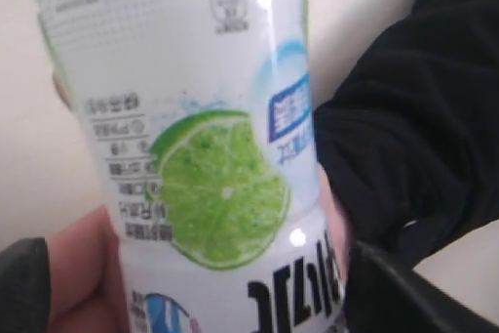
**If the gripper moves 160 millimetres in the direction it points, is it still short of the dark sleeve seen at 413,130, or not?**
No

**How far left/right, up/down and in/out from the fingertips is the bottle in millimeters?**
6 to the left, 60 up, 12 back

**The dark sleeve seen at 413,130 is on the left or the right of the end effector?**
right

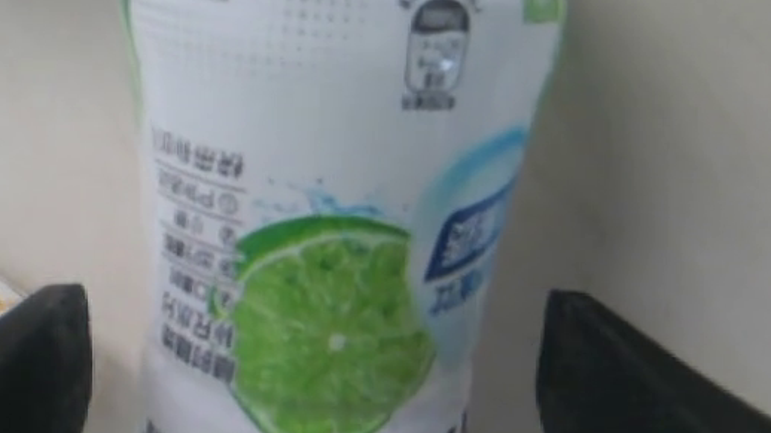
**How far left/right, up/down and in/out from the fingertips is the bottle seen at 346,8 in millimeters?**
2 to the right, 57 up, 14 back

